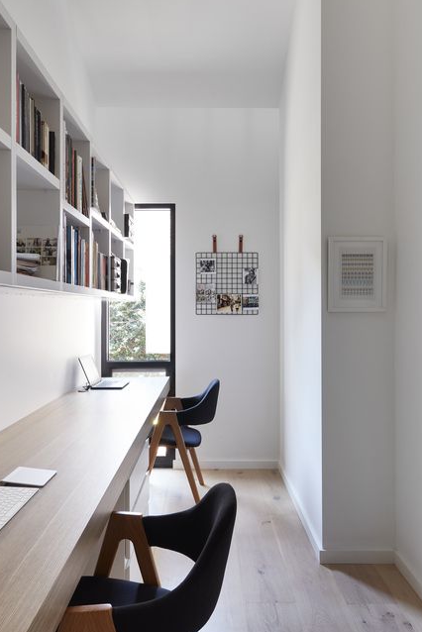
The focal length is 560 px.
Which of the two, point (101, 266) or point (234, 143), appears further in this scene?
point (234, 143)

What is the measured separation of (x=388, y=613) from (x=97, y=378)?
2283mm

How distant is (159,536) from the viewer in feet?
5.32

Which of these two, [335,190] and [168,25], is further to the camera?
[168,25]

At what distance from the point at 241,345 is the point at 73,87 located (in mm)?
2280

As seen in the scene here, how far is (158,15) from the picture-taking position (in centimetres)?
364

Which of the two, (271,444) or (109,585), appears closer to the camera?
(109,585)

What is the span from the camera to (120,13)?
142 inches

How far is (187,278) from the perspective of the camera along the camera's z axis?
15.2 ft

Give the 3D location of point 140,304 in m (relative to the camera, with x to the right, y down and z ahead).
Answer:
(-0.59, -0.10, 4.74)

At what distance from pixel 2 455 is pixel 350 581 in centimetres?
162

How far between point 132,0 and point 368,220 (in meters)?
2.12

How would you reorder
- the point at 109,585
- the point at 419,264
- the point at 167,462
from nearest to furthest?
the point at 109,585
the point at 419,264
the point at 167,462

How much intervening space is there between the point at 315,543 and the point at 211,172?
119 inches

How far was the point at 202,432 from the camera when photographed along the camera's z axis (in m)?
4.62

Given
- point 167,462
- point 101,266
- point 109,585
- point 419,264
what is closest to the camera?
point 109,585

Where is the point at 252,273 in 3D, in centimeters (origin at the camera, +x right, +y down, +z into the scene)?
(34, -35, 462)

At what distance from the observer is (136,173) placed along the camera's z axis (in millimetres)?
4681

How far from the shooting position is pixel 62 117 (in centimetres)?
233

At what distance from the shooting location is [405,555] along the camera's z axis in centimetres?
256

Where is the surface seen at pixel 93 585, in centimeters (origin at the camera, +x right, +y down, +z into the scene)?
(-31, 72, 152)

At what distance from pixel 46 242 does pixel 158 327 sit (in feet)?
8.36

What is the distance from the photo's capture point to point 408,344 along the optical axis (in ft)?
8.28
